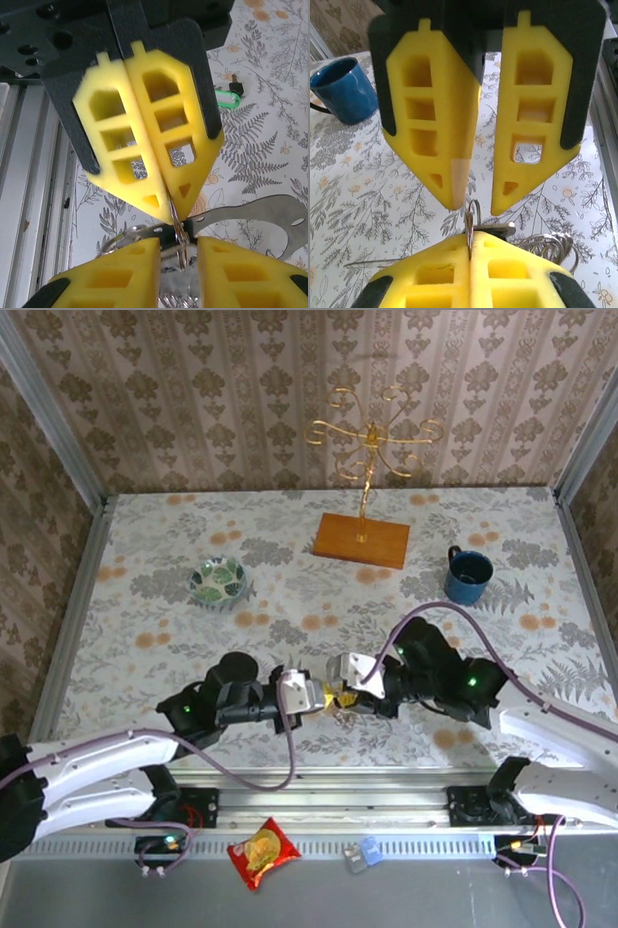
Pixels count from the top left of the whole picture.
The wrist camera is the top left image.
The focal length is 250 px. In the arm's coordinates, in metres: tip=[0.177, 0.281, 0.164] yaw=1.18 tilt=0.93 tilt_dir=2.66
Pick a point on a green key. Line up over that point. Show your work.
Green key: pixel (226, 97)
Spot straight below the gripper: (178, 250)
Offset right in the picture ≈ 0.081 m
Offset up in the picture ≈ 0.199 m
Picture right, in the arm's axes = (cos(yaw), sin(yaw)) = (cos(1.18), sin(1.18)) = (0.381, 0.925)
Picture up, in the arm's axes = (-sin(yaw), cos(yaw)) = (-0.925, 0.381)
Move = offset right × picture right + offset up × picture up = 0.081 × (0.381, 0.925) + 0.199 × (-0.925, 0.381) = (-0.153, 0.151) m
Goal = tip + move = (0.177, 0.281) + (-0.153, 0.151) = (0.024, 0.432) m
Distance to move = √((-0.153)² + 0.151²) = 0.215 m
Lined up before the move (within 0.02 m)? 0.215 ≥ 0.02, so no
